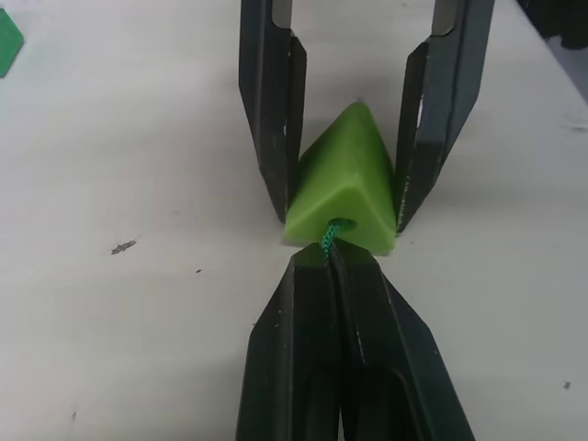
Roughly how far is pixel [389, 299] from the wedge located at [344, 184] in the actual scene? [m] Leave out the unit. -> 0.030
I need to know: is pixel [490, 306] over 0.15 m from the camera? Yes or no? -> No.
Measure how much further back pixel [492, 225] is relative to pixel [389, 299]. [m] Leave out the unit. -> 0.038
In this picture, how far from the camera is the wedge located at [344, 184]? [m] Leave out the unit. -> 0.086
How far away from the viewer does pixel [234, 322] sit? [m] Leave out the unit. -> 0.094
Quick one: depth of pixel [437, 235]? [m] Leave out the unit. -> 0.106
